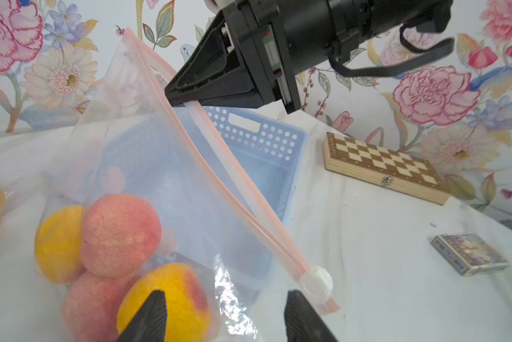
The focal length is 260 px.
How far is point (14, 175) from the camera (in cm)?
38.2
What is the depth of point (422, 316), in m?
0.319
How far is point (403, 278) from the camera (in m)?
0.361
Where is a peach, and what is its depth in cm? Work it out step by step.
Position in the image: (120, 230)
Edge pixels: (82, 233), (160, 238)
Size in pixels = √((160 − 82)² + (238 − 233)²) = 78 px
Physical size ≈ 5.6 cm
Distance = focal length × physical size / size in pixels = 260 × 5.6 / 78 = 18.7 cm
